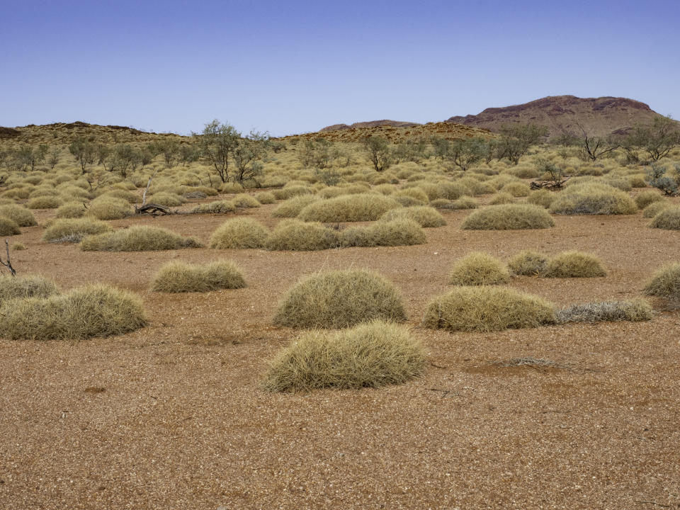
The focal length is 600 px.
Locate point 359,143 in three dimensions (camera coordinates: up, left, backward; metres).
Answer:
(10.99, -1.92, -59.38)

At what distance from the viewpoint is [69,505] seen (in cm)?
375

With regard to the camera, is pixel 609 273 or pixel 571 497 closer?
pixel 571 497

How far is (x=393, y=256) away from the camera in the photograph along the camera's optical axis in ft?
43.7

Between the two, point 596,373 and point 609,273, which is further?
point 609,273

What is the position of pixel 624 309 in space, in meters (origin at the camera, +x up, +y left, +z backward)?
(-0.68, -3.57, -7.57)

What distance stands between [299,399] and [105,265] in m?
9.12

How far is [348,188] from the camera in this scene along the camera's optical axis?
24.3 metres

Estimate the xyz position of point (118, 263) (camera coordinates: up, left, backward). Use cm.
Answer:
(-18, 490, -1334)

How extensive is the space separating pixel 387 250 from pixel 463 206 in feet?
27.1

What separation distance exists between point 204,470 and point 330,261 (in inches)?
348

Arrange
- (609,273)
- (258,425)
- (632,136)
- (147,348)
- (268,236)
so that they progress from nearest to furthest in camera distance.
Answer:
(258,425) → (147,348) → (609,273) → (268,236) → (632,136)

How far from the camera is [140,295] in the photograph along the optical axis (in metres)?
10.1

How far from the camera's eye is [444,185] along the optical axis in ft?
79.7

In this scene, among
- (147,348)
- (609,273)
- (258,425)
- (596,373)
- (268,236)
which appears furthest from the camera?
(268,236)

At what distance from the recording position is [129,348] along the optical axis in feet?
23.5

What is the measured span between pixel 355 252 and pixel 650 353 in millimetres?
8140

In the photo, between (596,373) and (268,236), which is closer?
(596,373)

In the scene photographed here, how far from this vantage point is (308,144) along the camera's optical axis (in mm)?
44688

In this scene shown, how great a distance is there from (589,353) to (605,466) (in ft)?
8.60

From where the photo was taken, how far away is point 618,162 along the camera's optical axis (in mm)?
38000

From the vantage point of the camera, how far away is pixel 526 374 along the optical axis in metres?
5.80

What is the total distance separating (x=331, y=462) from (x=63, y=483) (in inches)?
70.5
